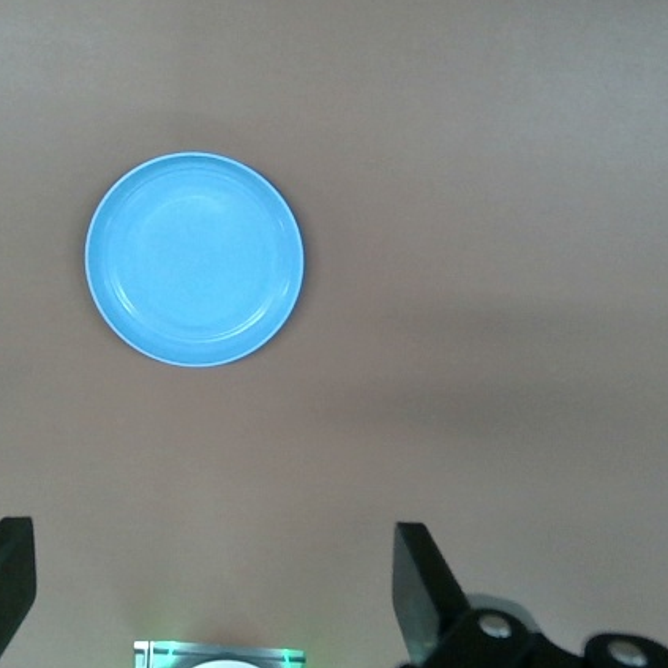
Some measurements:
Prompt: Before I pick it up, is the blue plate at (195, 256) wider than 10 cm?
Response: yes

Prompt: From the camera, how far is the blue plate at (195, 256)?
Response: Approximately 57.5 cm.

